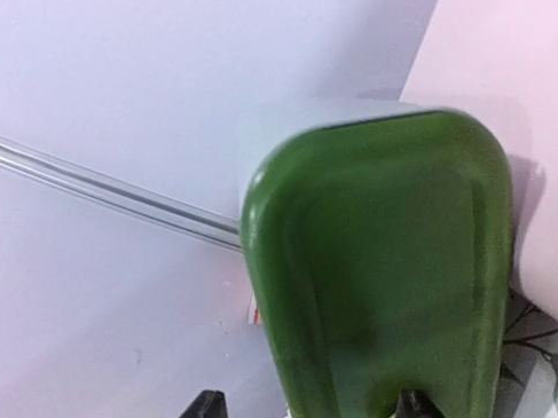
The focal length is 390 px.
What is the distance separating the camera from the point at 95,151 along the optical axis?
46.2cm

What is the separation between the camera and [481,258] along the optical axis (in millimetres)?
95

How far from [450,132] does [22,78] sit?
1.498 ft

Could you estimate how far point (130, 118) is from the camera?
1.331 ft

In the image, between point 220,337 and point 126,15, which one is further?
point 220,337

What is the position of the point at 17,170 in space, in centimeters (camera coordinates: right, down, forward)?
(-37.6, -5.5, 47.5)

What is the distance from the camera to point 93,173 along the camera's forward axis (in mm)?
498

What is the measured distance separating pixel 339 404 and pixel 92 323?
43.6 cm

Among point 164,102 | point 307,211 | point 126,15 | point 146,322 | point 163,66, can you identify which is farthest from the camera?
point 146,322

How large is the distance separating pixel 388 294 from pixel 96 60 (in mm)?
364

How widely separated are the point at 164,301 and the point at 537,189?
470 mm

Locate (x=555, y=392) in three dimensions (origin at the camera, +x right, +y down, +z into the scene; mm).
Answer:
(119, 81, 128)

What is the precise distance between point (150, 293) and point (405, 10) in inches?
17.07

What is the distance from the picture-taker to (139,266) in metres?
0.497

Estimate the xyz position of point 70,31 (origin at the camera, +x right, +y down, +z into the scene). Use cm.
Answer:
(-20.2, -16.8, 31.3)

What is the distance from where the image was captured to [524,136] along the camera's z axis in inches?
4.21

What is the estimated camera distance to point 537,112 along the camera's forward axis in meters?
0.102

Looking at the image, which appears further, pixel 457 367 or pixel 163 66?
pixel 163 66

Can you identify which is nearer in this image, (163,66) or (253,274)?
(253,274)

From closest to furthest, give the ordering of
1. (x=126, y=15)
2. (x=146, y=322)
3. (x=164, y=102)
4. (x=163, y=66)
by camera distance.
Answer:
(x=126, y=15), (x=163, y=66), (x=164, y=102), (x=146, y=322)

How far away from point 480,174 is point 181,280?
47.1cm

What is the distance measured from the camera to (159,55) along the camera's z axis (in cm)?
33.0

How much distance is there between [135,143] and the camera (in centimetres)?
44.2
